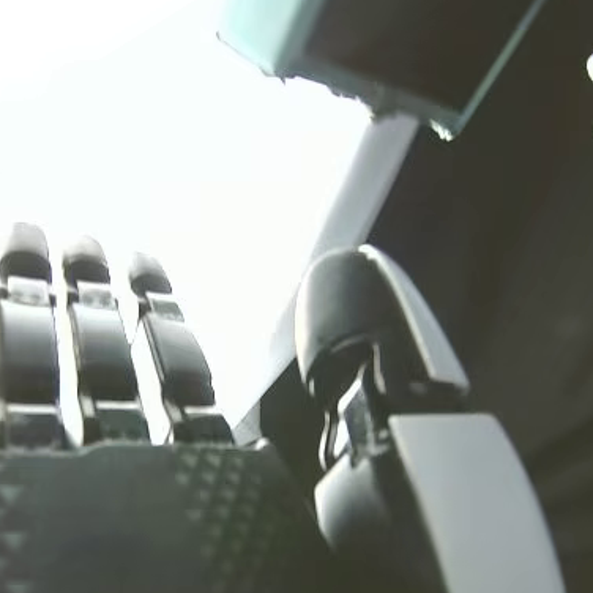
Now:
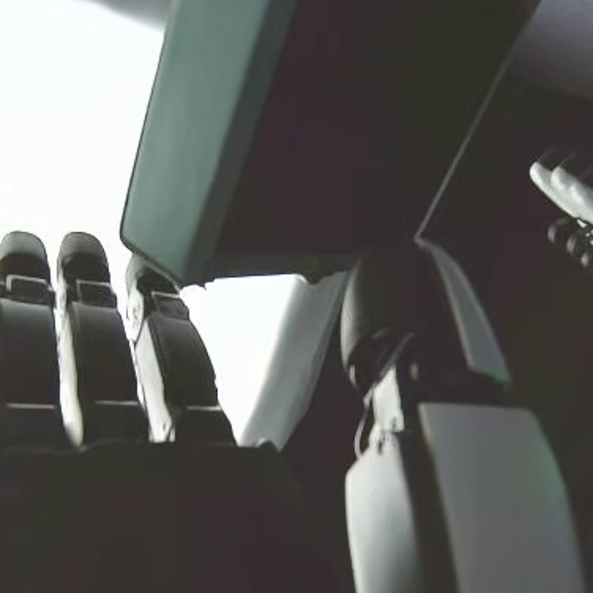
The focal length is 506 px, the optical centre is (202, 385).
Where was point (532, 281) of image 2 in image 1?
[574, 205]
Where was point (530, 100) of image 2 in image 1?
out of view
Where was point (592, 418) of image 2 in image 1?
out of view
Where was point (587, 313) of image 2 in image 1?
out of view
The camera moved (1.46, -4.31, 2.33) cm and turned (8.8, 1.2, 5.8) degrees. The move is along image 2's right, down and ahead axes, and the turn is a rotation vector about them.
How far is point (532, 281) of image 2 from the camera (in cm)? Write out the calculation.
Same point in image 1: (574, 205)
Lens distortion: too large to triangulate
Estimated depth ≈ 62.6 cm
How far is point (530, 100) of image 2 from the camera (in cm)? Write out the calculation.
Same point in image 1: out of view, so can't triangulate
Estimated depth ≈ 57.4 cm
